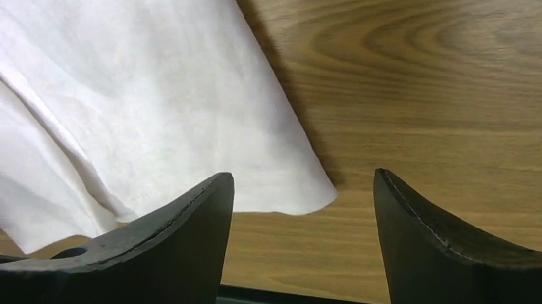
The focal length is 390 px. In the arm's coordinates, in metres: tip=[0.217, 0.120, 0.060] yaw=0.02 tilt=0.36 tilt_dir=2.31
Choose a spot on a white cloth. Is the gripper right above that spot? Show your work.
White cloth: pixel (140, 89)
Going straight down, the gripper lands at: (324, 126)
Offset right in the picture ≈ -0.088 m
Offset up in the picture ≈ 0.013 m
Picture right, in the arm's axes = (cos(yaw), sin(yaw)) = (cos(0.02), sin(0.02)) = (1.000, 0.020)
Picture up, in the arm's axes = (-sin(yaw), cos(yaw)) = (-0.020, 1.000)
Move = offset right × picture right + offset up × picture up = -0.088 × (1.000, 0.020) + 0.013 × (-0.020, 1.000) = (-0.088, 0.011) m
Goal = tip + move = (0.217, 0.120) + (-0.088, 0.011) = (0.129, 0.131) m
Distance to move = √((-0.088)² + 0.011²) = 0.089 m
Lined up (within 0.02 m)? 0.089 ≥ 0.02, so no
